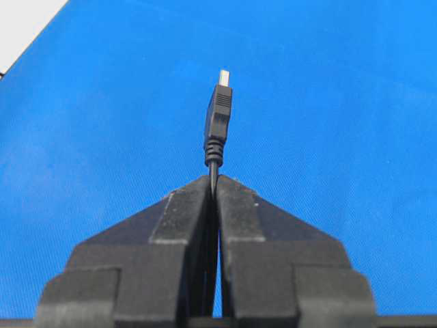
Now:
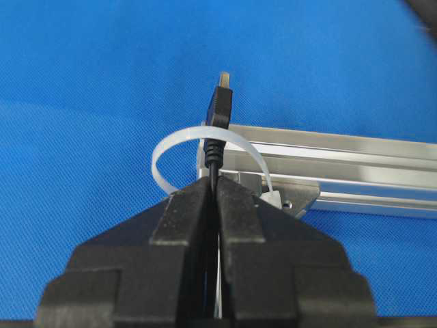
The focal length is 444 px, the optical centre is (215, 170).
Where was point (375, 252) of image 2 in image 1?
out of view
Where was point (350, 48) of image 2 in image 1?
out of view
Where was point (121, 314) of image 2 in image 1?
on the gripper
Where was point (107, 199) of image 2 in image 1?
[400, 140]
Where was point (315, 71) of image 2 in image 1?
out of view
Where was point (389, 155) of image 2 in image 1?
out of view
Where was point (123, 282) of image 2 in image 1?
on the gripper
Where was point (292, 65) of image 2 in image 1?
out of view
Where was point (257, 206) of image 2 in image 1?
on the gripper
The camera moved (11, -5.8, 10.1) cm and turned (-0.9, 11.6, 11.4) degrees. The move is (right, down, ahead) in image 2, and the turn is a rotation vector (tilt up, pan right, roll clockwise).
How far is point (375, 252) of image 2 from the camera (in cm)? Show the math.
Match in image 1: out of view, so can't triangulate
Depth by eye: about 22.1 cm
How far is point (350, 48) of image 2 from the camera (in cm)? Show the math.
Match in image 1: out of view, so can't triangulate
Depth by eye: about 30.8 cm
